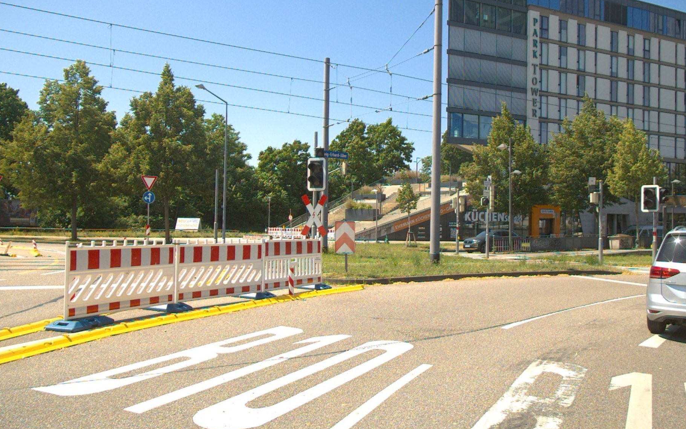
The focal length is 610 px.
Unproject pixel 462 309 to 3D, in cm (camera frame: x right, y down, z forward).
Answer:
(220, 166, 1118)

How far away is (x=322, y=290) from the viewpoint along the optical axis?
12.3m

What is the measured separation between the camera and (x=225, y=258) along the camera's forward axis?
10796mm

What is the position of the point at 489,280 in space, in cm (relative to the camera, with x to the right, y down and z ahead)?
(404, 174, 1680)

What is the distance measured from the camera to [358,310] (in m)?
10.6

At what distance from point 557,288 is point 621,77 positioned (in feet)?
222

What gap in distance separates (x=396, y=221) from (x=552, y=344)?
55.0 m

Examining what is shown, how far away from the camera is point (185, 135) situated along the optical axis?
43113 mm

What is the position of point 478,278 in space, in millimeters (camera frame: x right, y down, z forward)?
(3790, 1714, 17052)

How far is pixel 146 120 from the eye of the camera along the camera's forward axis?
45830mm

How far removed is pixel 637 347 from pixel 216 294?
6.62 meters

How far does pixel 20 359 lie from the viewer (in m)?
6.18

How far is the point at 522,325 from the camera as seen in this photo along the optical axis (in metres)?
9.66

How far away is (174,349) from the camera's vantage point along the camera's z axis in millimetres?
6828

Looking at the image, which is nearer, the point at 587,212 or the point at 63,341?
the point at 63,341

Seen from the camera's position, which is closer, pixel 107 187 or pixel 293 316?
pixel 293 316

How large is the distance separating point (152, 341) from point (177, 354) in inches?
32.4

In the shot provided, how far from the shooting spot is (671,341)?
869cm

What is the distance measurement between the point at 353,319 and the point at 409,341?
5.84 ft

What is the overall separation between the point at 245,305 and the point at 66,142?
40.1 metres

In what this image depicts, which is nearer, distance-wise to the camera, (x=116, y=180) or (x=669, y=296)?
(x=669, y=296)

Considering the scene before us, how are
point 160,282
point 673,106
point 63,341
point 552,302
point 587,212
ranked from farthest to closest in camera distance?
1. point 673,106
2. point 587,212
3. point 160,282
4. point 552,302
5. point 63,341

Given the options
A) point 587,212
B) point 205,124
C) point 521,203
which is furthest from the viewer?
point 587,212
